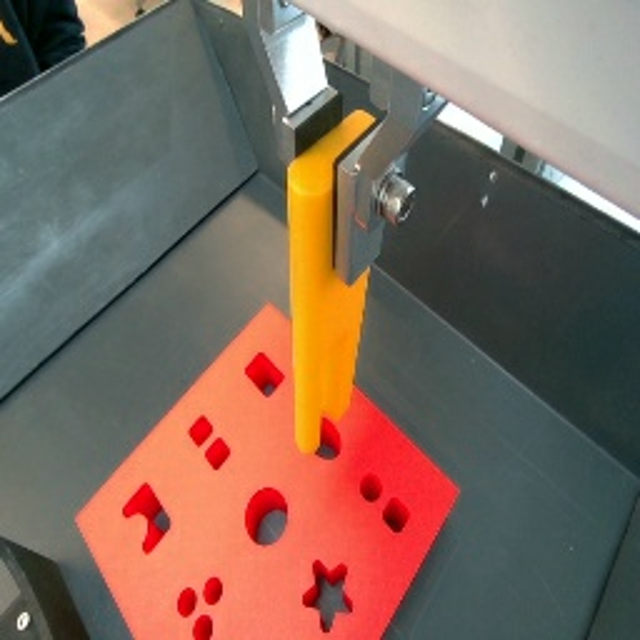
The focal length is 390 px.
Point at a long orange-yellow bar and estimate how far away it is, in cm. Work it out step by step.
Location: (326, 311)
Edges: (321, 419), (330, 134)
Apparent span = sqrt((330 - 321)**2 + (419 - 134)**2) = 285 px
True span ~ 13.4 cm
Depth = focal length * true span / apparent span = 390 * 13.4 / 285 = 18.3 cm
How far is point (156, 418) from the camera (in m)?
0.422
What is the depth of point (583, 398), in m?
0.374
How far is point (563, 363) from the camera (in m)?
0.376
